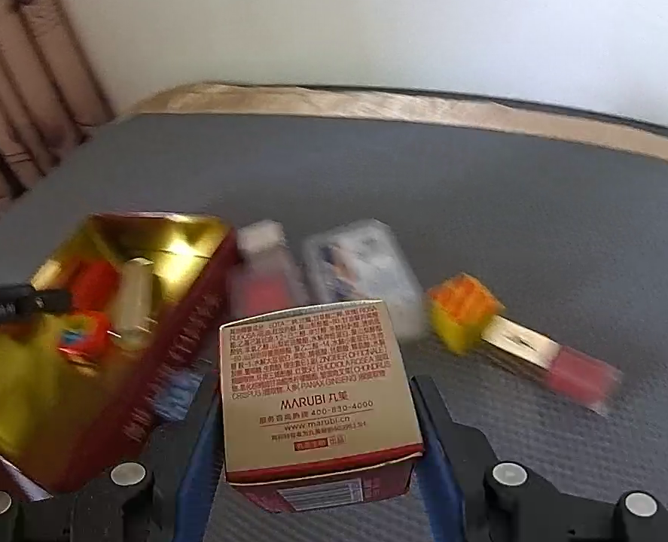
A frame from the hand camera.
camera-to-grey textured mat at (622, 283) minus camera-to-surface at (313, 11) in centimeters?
-23.8 cm
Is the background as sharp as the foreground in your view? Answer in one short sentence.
No, the items in the background are blurred, while the foreground is clearer.
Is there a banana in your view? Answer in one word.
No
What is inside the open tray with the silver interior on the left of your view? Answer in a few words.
The interior is gold, holding small colourful objects.
